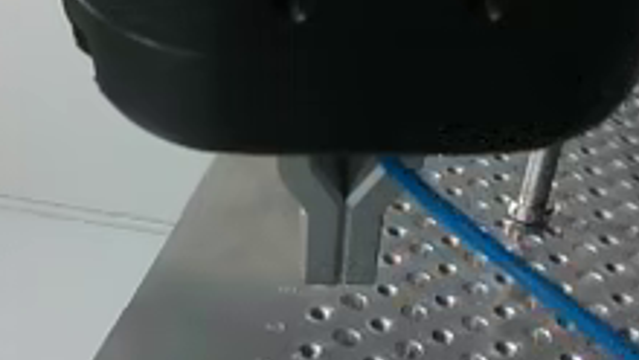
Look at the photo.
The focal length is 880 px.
Operator: Which is nearest the camera out of the spot at (155, 355) and the spot at (53, 259)?
Robot: spot at (155, 355)
Operator: How much distance separates the camera from the spot at (291, 341) in inches? Just the number.
Robot: 10.8
Operator: Depth estimate for the spot at (24, 242), please. In inches, please. Just the number.
Robot: 58.1
Operator: distance from camera to the spot at (634, 227) in inches? Just the number.
Robot: 14.2
Operator: the depth at the spot at (135, 254) in inches? Just the number.
Robot: 58.0
